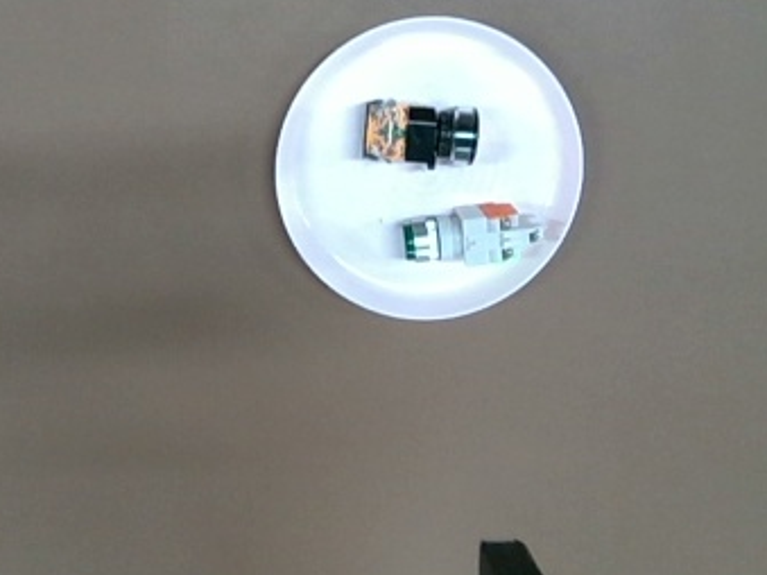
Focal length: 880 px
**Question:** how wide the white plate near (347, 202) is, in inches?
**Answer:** 7.3 inches.

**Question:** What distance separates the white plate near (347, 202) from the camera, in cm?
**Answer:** 55.2 centimetres.

